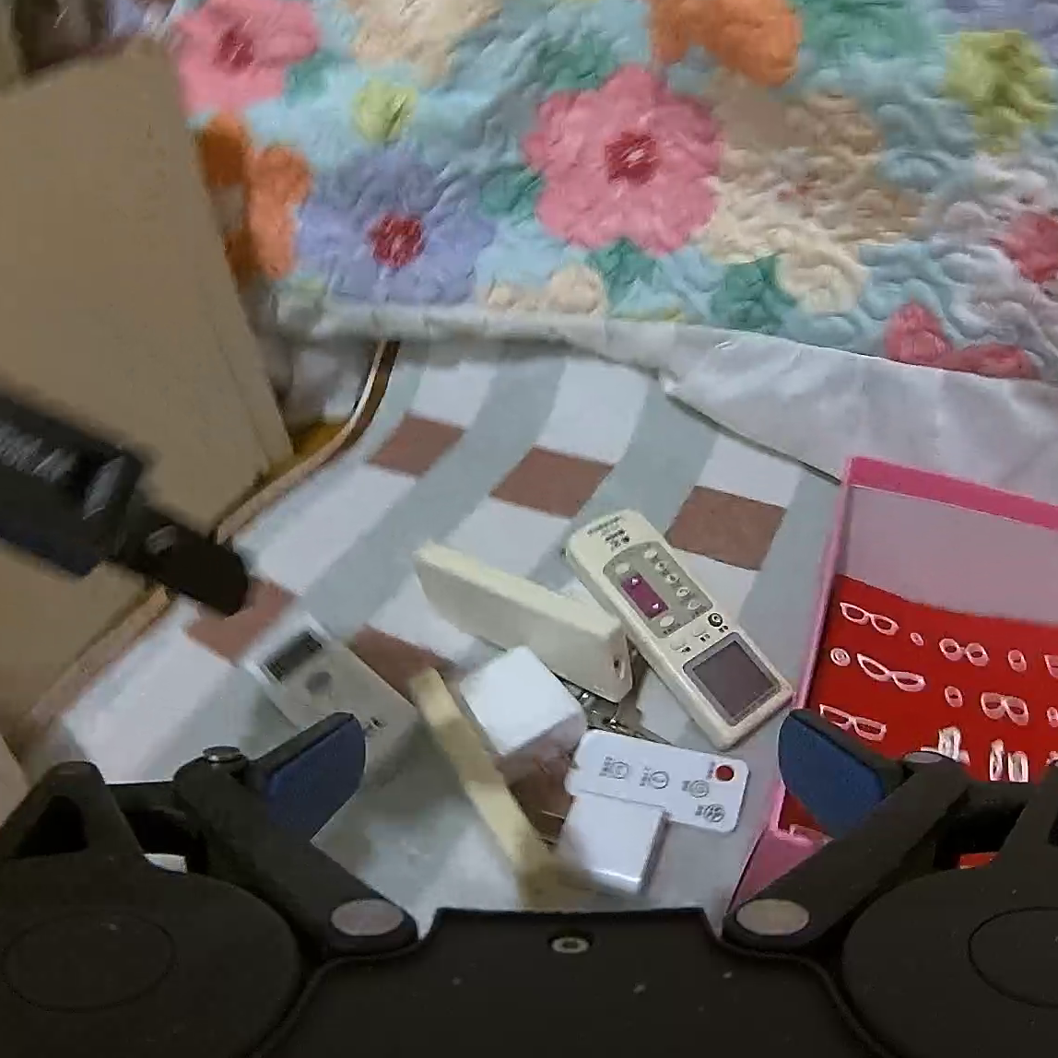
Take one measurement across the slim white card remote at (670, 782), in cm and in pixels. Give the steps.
True span: about 8.5 cm
Edges: (572, 761), (743, 799)
Span in the image = sqrt((743 - 572)^2 + (799 - 761)^2) = 175 px
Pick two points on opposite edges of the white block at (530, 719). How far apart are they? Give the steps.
True span: about 6.0 cm
Edges: (495, 658), (553, 760)
Span in the image = sqrt((553 - 495)^2 + (760 - 658)^2) = 117 px
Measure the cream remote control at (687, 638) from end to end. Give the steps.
True span: about 14.1 cm
Edges: (590, 525), (760, 724)
Span in the image = sqrt((760 - 590)^2 + (724 - 525)^2) = 262 px
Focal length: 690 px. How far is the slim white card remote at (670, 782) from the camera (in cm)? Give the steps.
Distance = focal length * true span / span in the image = 690 * 8.5 / 175 = 33.5 cm
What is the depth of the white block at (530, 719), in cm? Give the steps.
Distance = focal length * true span / span in the image = 690 * 6.0 / 117 = 35.4 cm
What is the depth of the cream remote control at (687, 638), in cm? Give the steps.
Distance = focal length * true span / span in the image = 690 * 14.1 / 262 = 37.1 cm
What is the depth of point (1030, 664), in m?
0.309
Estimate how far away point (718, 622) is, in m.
0.355
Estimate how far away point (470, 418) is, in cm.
56.6
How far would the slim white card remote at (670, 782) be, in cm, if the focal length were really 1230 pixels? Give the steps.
Distance = focal length * true span / span in the image = 1230 * 8.5 / 175 = 59.7 cm
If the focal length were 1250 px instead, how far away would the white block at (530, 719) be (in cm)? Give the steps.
Distance = focal length * true span / span in the image = 1250 * 6.0 / 117 = 64.1 cm
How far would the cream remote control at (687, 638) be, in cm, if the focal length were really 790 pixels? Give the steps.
Distance = focal length * true span / span in the image = 790 * 14.1 / 262 = 42.5 cm
